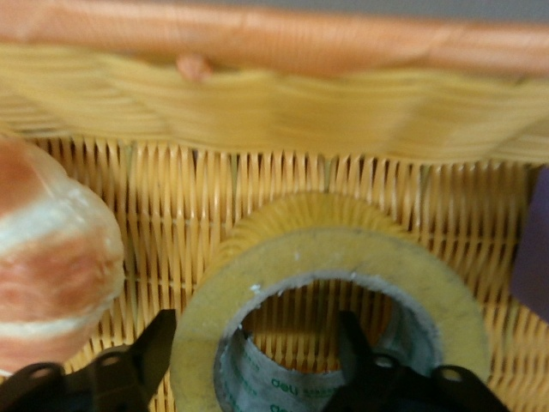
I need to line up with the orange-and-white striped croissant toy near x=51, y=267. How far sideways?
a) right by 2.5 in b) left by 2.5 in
b
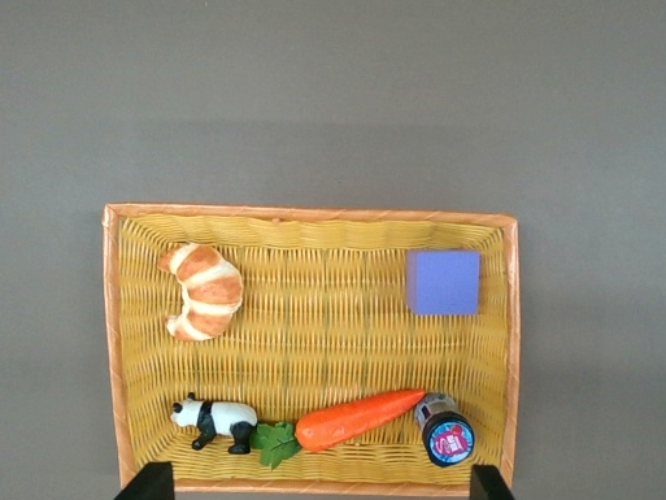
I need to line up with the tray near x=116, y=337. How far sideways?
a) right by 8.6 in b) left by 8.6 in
b
